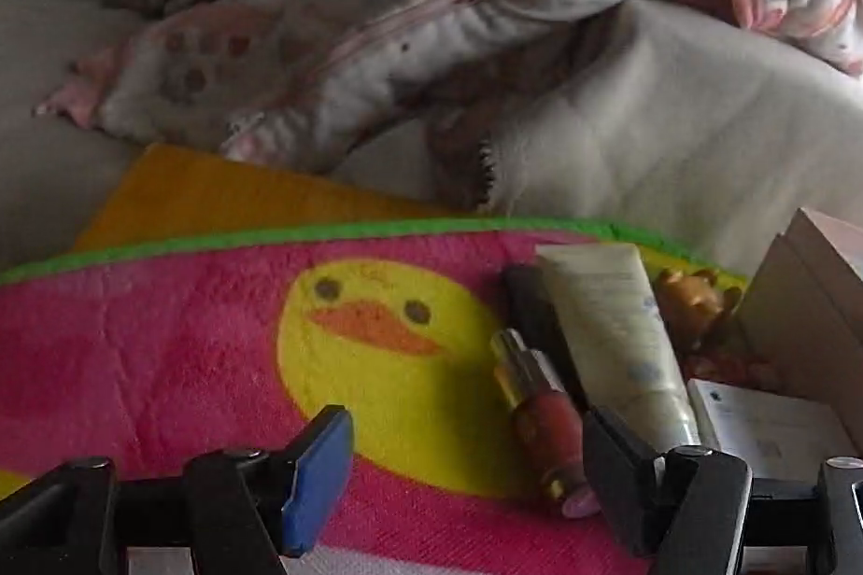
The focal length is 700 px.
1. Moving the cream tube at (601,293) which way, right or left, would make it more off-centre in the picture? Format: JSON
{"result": "right"}
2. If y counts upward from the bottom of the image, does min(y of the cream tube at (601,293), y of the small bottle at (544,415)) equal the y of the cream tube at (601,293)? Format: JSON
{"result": "no"}
